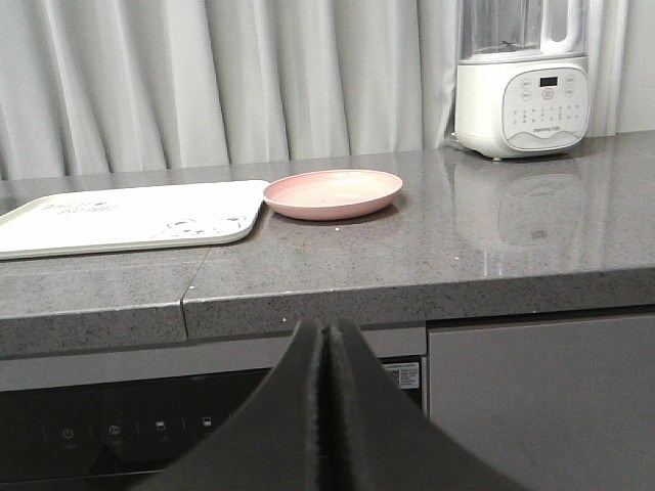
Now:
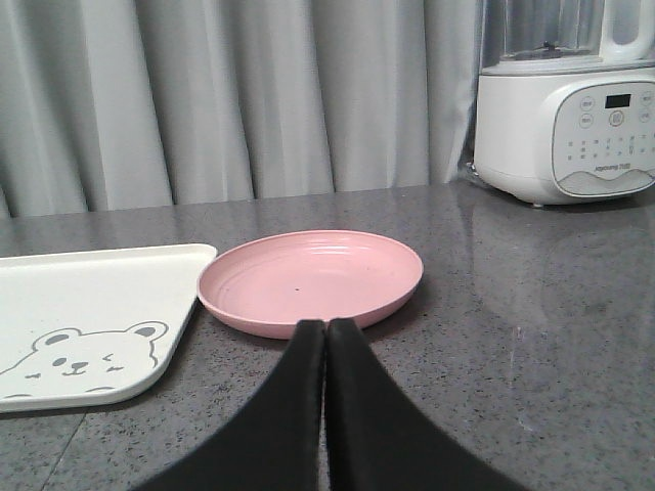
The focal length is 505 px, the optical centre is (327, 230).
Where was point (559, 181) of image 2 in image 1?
[508, 139]
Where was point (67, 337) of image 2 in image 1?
[186, 222]
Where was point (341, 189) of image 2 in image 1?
[355, 153]
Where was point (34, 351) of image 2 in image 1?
[169, 227]
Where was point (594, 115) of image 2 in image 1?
[531, 91]
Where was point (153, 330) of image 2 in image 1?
[237, 218]
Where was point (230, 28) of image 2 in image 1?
[274, 32]
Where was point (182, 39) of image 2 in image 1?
[238, 40]
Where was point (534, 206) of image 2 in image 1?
[494, 159]
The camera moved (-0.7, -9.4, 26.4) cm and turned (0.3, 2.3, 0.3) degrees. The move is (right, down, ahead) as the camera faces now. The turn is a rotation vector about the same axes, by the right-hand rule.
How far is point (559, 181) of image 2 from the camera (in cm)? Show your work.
In image 1: (508, 139)
Lens distortion: small
With the camera's turn undone = (508, 139) rotated by (-0.3, -2.3, -0.3) degrees = (485, 142)
Parallax in x = 485 - 559 = -74 px
Pixels from centre = 485 - 327 = 158 px
Depth = (focal length * move right - pixels from centre * move ahead) / parallax = (505 * (-0.7) - 158 * 26.4) / (-74) = (-353.5 - 4171.2) / (-74) = -4524.7 / (-74) = 61.1 cm
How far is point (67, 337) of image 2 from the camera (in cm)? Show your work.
In image 1: (186, 222)
Lens distortion: small
With the camera's turn undone = (186, 222) rotated by (-0.3, -2.3, -0.3) degrees = (164, 225)
Parallax in y = 225 - 337 = -112 px
Pixels from centre = 225 - 230 = -5 px
Depth = (focal length * move down - pixels from centre * move ahead) / parallax = (505 * (-9.4) - (-5) * 26.4) / (-112) = (-4747 - (-132)) / (-112) = -4615 / (-112) = 41.2 cm
